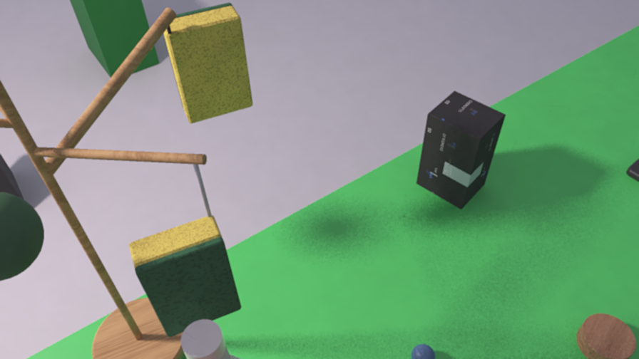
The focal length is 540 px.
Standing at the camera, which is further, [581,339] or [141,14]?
[141,14]

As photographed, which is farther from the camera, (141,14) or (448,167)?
(141,14)

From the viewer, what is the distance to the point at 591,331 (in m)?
0.61

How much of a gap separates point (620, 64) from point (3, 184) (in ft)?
5.32

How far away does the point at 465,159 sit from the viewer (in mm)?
704

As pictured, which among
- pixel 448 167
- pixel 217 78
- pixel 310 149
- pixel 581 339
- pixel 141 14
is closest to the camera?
pixel 217 78

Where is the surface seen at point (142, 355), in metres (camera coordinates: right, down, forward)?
(-0.203, 0.201, 0.613)

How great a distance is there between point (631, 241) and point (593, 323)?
0.17 meters

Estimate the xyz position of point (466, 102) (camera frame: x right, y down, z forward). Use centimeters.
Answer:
(19.6, -10.3, 71.7)

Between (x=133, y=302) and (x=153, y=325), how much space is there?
0.04m

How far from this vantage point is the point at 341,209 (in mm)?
773

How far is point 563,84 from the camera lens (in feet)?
3.16

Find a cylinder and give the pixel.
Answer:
(605, 337)

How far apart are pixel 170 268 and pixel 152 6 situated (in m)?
2.43

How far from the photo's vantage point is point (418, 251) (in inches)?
28.34

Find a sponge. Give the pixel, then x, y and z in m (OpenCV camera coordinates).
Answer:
(186, 274), at (-0.103, 0.074, 0.414)

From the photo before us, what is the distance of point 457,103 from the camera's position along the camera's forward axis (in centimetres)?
71.6

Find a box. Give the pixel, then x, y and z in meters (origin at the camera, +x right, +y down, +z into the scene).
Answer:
(458, 148), at (0.183, -0.041, 0.701)

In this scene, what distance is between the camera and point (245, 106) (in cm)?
58.5

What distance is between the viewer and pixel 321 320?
654 millimetres
